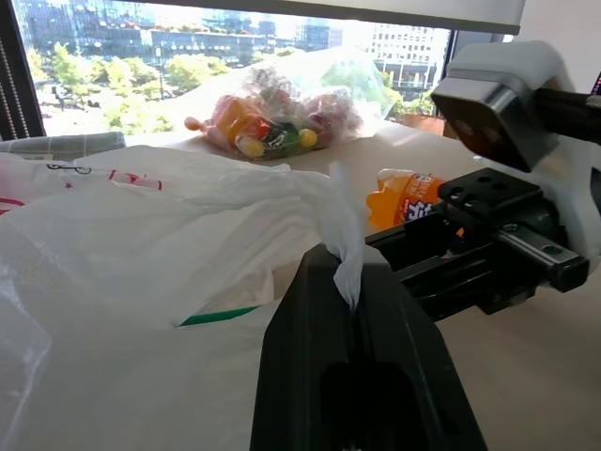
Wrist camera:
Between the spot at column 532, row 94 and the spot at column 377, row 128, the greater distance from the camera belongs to the spot at column 377, row 128.
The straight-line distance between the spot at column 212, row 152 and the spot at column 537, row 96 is 46.3 centimeters.
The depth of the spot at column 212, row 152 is 53.1 centimeters.
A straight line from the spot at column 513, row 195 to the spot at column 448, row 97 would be 4.7 centimeters long.
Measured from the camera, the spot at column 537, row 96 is 12.1 centimeters away.
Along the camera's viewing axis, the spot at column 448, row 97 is 13.9 centimeters out.
